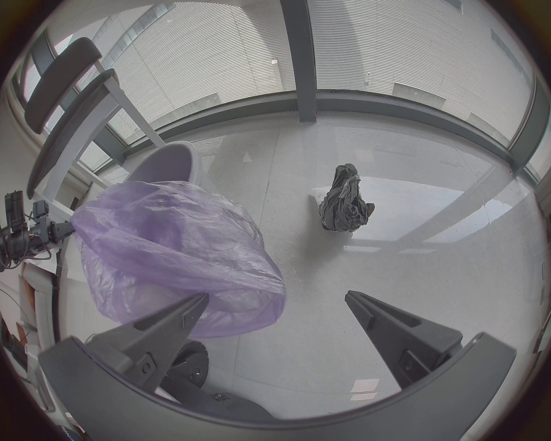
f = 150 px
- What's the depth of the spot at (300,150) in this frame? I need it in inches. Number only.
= 17
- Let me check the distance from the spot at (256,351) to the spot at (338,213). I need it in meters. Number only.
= 0.31
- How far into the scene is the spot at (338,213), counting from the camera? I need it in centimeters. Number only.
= 21
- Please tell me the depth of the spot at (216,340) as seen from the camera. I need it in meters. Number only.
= 0.27
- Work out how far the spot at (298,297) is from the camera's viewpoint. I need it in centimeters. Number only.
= 28
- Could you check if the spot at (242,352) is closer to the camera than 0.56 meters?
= Yes.
